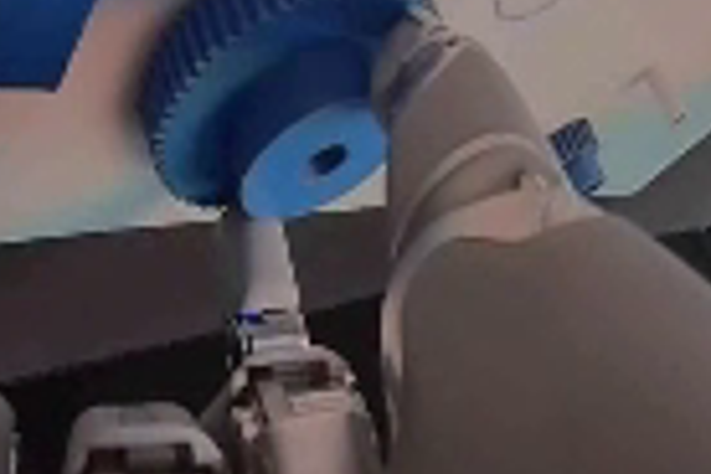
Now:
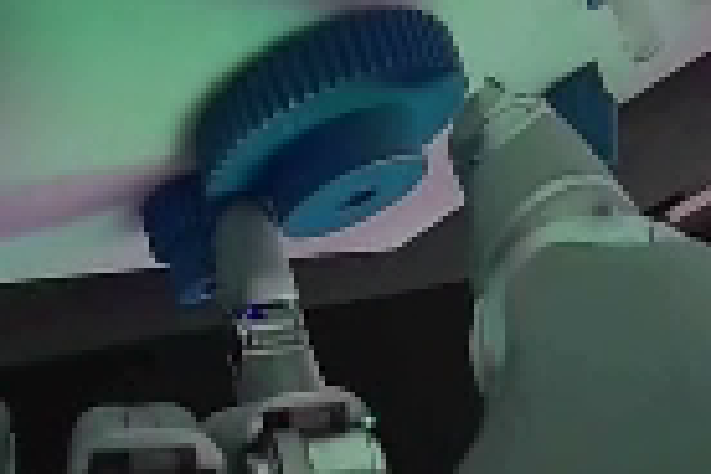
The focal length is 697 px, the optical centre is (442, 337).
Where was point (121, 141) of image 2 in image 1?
[559, 96]
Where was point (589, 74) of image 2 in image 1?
out of view
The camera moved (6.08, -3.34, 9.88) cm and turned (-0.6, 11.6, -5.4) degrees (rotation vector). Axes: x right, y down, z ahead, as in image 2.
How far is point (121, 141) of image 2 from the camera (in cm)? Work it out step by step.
Match in image 1: (559, 96)
Lens distortion: too large to triangulate
Depth ≈ 12.4 cm
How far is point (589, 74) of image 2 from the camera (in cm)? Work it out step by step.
Match in image 1: out of view, so can't triangulate
Depth ≈ 20.3 cm
